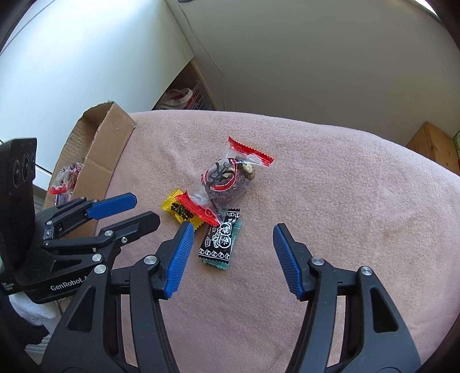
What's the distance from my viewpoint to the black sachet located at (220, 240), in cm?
Its depth is about 15.0 centimeters.

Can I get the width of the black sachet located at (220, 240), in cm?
Roughly 2.5 centimeters.

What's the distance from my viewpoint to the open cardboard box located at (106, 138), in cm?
About 21.5 centimeters from the camera.

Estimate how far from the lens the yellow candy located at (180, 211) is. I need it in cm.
Roughly 17.8 centimeters from the viewpoint.

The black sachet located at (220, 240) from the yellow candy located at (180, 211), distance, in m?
They're about 0.056 meters apart.

